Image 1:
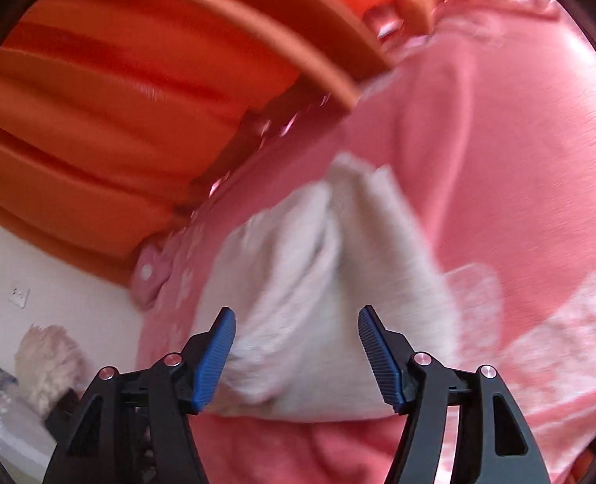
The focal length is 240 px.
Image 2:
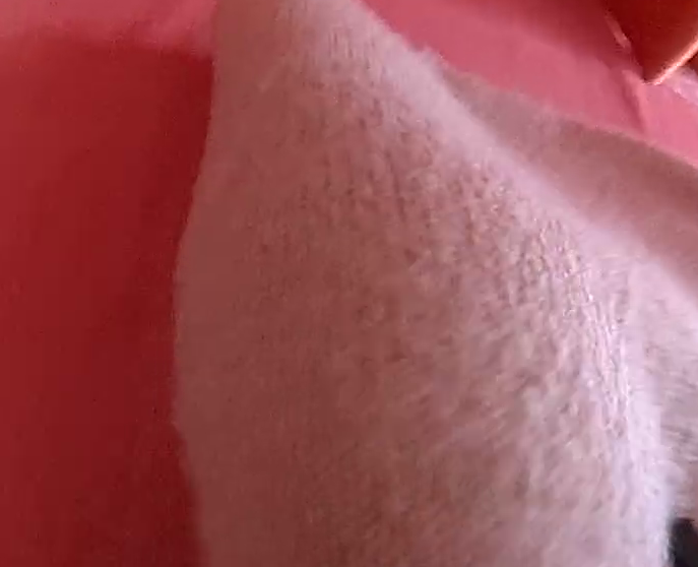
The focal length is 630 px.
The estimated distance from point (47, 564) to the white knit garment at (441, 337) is 9.5 cm.
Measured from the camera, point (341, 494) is 8.2 cm away.
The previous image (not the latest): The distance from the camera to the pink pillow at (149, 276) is 67.3 cm.
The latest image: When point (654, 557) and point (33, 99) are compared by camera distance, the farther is point (33, 99).
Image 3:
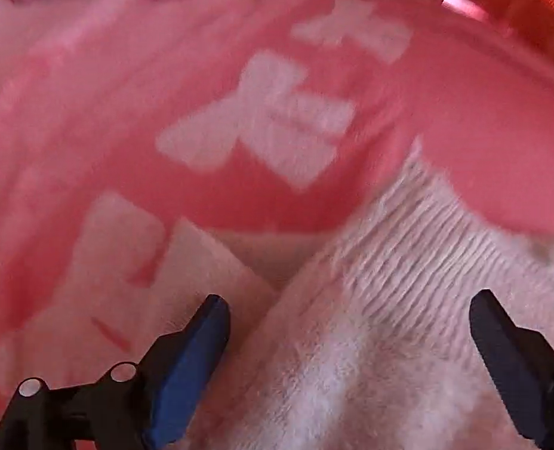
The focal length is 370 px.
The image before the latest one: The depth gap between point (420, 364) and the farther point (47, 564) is 2.1 cm.
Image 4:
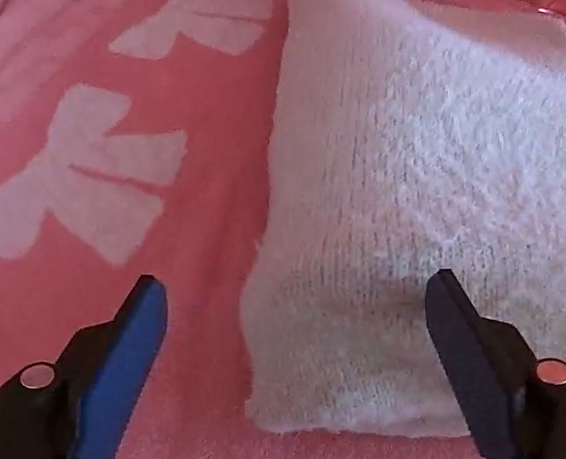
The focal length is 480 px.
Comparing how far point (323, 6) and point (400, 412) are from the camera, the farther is point (323, 6).
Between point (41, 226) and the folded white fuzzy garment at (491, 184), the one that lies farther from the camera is point (41, 226).
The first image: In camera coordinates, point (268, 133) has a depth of 49.3 cm.
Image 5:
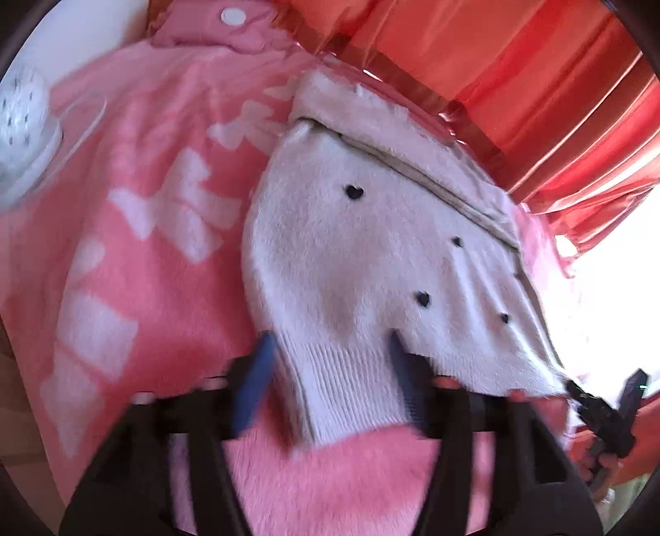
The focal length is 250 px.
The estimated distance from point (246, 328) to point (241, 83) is 34.2 cm.
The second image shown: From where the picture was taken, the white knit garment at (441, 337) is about 9.3 cm away.
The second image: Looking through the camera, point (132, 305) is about 15.4 cm away.
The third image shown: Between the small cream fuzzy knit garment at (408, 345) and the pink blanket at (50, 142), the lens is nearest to the small cream fuzzy knit garment.
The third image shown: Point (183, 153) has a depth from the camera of 18.7 cm.
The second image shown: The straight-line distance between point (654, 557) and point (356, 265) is 6.9 cm.
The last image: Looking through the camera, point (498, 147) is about 50.9 cm away.
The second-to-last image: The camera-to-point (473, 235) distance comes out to 12.9 cm.
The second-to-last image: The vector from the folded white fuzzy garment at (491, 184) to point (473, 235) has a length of 2.5 cm.
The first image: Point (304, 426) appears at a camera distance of 18.8 cm.
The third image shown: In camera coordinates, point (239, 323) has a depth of 12.3 cm.
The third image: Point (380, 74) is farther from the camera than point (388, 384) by 12.0 cm.
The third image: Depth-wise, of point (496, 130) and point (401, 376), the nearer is point (401, 376).
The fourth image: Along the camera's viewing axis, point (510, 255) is 12.6 cm out.
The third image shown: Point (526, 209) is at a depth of 19.8 cm.
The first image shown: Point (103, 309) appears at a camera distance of 67.4 cm.
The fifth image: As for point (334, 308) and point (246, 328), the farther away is point (334, 308).
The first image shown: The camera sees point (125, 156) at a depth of 44.9 cm.
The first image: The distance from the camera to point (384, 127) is 27.2 cm.
